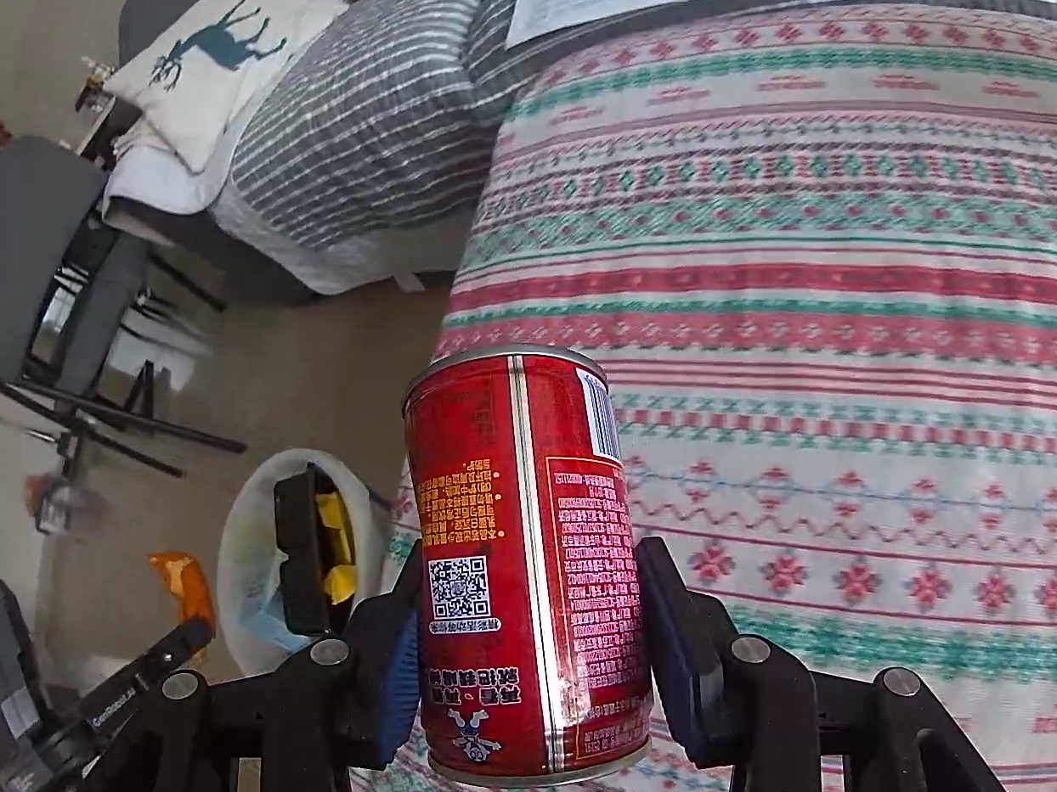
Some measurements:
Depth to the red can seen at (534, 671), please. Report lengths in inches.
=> 3.3 in
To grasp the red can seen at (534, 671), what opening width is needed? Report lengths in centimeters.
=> 3.9 cm
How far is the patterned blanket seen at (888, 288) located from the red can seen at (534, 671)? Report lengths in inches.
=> 7.9 in
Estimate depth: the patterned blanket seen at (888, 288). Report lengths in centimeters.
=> 18.0 cm
